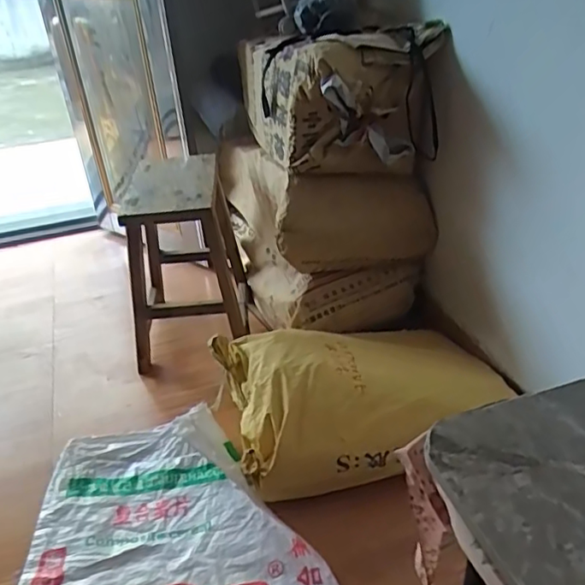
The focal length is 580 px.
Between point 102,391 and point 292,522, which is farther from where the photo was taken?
point 102,391

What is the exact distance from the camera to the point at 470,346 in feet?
5.340

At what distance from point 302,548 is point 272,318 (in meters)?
0.803

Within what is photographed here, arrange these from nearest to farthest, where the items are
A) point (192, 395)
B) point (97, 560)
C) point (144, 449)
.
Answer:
point (97, 560)
point (144, 449)
point (192, 395)

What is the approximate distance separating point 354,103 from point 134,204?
0.626 m

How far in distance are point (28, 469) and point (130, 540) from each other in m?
0.447

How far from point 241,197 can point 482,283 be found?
0.887 metres

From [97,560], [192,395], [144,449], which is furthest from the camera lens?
[192,395]

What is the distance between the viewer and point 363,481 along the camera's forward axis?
4.159 feet

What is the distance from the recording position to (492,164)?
1.528m

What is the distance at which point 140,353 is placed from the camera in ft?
5.584

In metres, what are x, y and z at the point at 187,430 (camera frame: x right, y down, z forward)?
(-0.233, 0.308, 1.290)

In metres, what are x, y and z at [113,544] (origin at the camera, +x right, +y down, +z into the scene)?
(-0.386, 0.543, 1.249)

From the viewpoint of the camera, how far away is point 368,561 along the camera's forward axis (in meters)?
1.175

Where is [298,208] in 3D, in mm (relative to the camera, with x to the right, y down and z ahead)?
(15, -220, 1515)

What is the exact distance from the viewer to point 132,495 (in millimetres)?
1358

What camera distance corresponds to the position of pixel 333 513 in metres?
1.253

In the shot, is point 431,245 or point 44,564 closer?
point 44,564

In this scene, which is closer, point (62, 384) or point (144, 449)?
point (144, 449)

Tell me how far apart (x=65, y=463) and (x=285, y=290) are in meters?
0.810

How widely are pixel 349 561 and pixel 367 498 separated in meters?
0.138

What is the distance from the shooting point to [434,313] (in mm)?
1701

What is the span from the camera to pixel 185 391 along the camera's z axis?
1653mm
